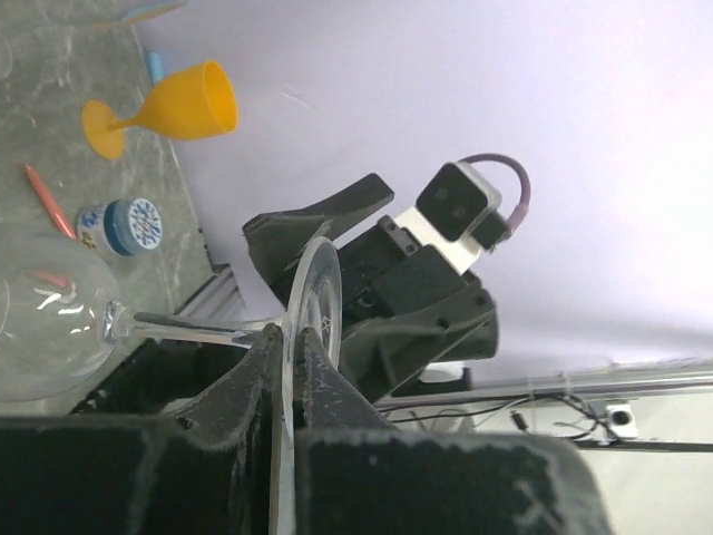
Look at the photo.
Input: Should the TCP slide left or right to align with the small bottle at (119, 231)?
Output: From what I can see, left.
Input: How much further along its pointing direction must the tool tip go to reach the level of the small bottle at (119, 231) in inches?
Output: Something like 10.7 in.
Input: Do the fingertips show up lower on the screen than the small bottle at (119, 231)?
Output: Yes.
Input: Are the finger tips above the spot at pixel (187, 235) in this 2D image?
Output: No.
